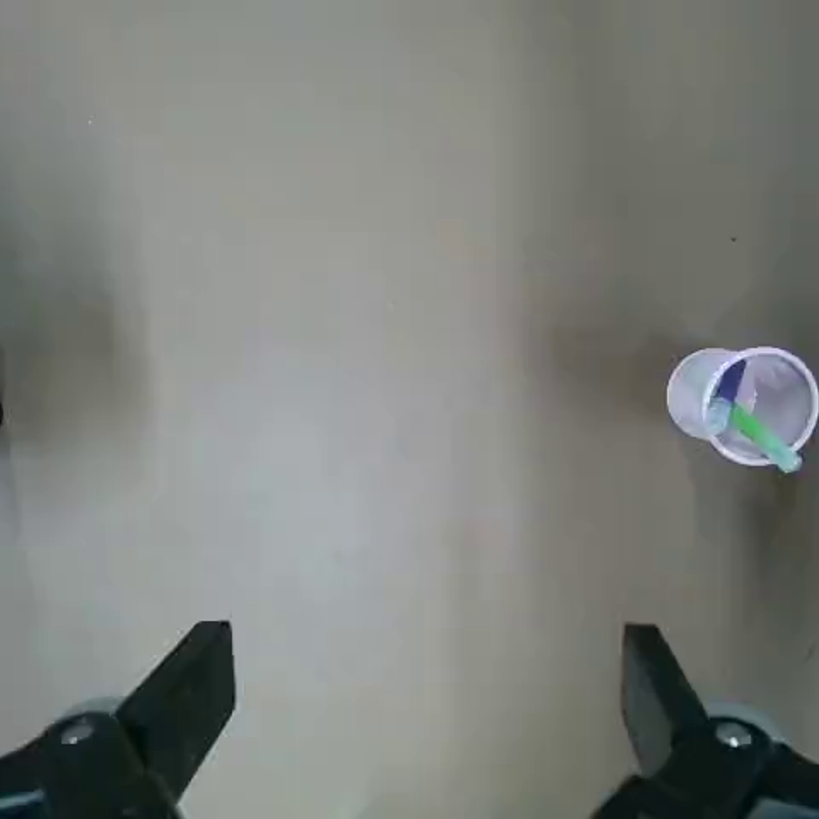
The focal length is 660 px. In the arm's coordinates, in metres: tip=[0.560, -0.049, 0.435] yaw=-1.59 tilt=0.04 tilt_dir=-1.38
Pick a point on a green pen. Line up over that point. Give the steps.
Green pen: pixel (761, 437)
Going straight down, the gripper lands at: (444, 418)
Error right in the picture ≈ 0.238 m
Error up in the picture ≈ -0.005 m
Picture right, in the arm's axes = (cos(yaw), sin(yaw)) = (cos(-1.59), sin(-1.59)) = (-0.019, -1.000)
Picture up, in the arm's axes = (-sin(yaw), cos(yaw)) = (1.000, -0.019)
Move = error right × picture right + error up × picture up = 0.238 × (-0.019, -1.000) + (-0.005) × (1.000, -0.019) = (-0.010, -0.238) m
Goal = tip + move = (0.560, -0.049) + (-0.010, -0.238) = (0.550, -0.287) m
Distance to move = √((-0.010)² + (-0.238)²) = 0.238 m
Lined up already (within 0.02 m)? 0.238 ≥ 0.02, so no
